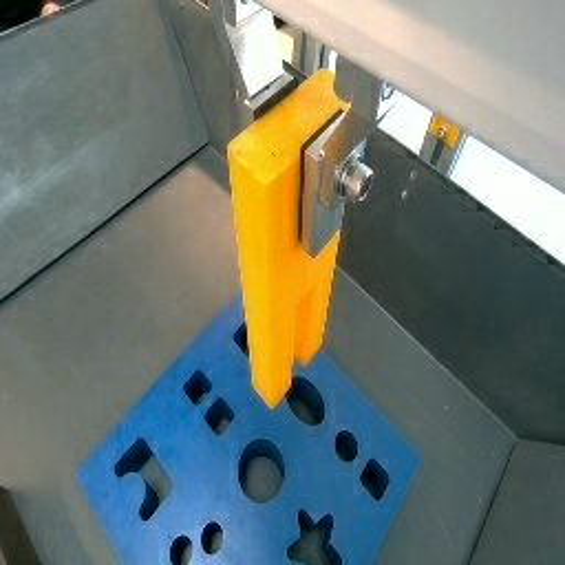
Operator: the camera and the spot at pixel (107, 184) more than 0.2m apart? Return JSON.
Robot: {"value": true}
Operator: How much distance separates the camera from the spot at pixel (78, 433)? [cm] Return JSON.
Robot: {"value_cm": 36.9}
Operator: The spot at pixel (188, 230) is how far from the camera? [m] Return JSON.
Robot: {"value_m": 0.499}
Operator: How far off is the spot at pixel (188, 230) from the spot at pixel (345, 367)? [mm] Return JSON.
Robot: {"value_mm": 263}
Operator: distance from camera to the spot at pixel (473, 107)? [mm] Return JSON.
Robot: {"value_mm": 64}
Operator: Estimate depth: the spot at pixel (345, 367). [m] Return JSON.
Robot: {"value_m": 0.416}
